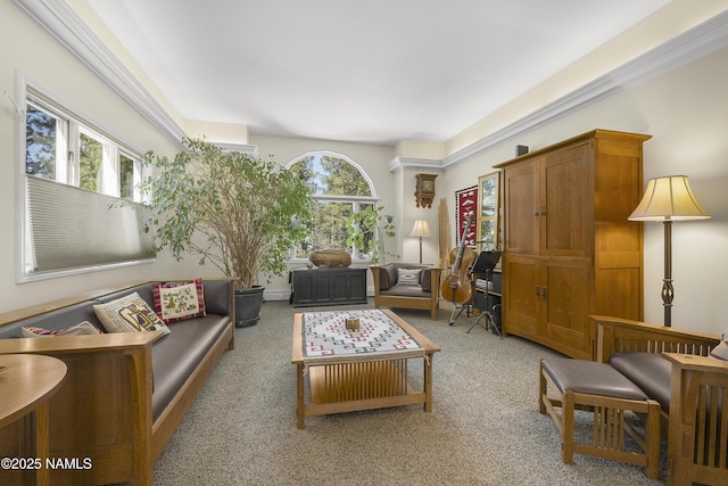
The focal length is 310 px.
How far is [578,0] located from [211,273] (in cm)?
550

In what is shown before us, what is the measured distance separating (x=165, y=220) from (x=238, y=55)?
2.28m

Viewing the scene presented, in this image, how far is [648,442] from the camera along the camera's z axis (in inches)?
57.5

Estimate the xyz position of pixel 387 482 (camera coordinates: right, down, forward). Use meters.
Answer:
(0.11, 1.11, 1.43)

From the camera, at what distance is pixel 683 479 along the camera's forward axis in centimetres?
136

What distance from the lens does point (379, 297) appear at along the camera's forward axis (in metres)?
4.36

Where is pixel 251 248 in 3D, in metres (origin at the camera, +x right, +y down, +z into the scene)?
(-1.42, 0.07, 3.91)

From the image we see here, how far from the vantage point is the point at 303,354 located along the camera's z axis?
190 cm

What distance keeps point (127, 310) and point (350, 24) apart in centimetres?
288

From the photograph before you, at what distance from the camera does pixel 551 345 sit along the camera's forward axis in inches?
117

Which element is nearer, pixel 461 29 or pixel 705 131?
pixel 705 131

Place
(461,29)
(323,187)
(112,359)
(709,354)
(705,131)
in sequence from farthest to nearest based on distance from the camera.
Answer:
(323,187) > (461,29) > (705,131) > (709,354) > (112,359)

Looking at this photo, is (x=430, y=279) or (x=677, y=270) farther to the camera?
(x=430, y=279)

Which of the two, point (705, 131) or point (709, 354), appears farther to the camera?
point (705, 131)

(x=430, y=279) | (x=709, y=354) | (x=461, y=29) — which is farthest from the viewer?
(x=430, y=279)

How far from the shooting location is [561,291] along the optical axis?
9.47 ft

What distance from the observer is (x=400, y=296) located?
171 inches

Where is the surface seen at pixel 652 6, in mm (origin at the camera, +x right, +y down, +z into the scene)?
(2303, -1889, 2455)

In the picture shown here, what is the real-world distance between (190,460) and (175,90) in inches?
162

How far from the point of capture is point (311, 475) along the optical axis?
1.47 metres

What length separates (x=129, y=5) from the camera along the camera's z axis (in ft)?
8.14

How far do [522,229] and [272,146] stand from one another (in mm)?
4247

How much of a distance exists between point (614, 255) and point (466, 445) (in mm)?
2060
